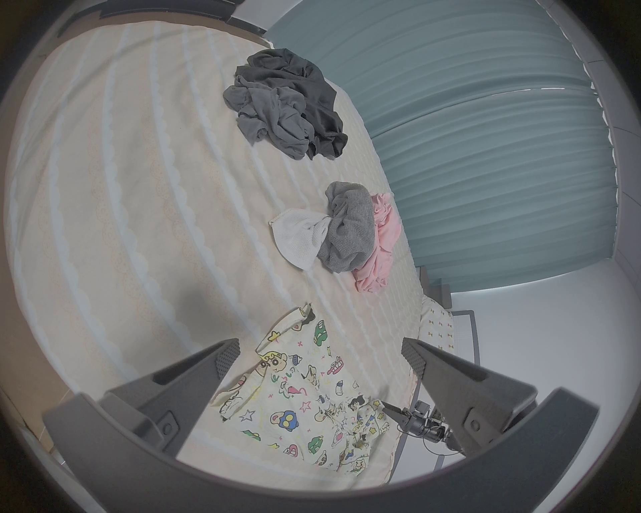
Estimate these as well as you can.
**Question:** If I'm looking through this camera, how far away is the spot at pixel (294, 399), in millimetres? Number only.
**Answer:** 235

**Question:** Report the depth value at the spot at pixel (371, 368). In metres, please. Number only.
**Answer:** 0.473

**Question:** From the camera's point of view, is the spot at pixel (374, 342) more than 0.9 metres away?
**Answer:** No.

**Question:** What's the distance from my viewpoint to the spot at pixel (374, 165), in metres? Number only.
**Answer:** 0.900

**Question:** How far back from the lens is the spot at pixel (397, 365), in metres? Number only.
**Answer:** 0.662

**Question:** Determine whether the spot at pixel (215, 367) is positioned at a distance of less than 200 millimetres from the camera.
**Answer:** Yes.

